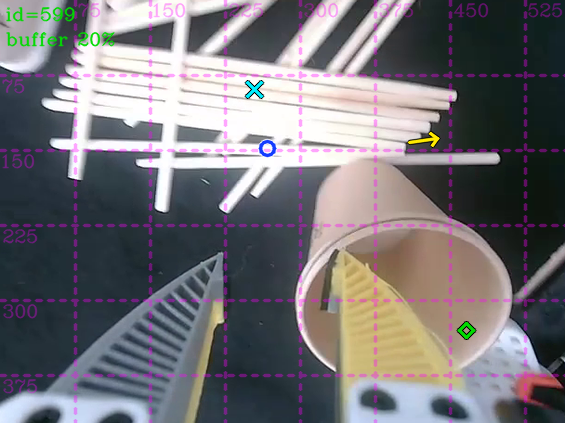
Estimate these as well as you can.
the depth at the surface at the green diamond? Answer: Its depth is about 6.5 inches.
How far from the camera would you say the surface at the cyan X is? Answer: Estimated at 9.2 inches.
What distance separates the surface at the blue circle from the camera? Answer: About 9.5 inches.
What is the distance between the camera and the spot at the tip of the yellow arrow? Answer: That's 9.0 inches.
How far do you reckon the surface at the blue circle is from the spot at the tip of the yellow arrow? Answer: Looks like 3.7 inches.
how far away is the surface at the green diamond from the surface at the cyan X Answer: About 6.3 inches.
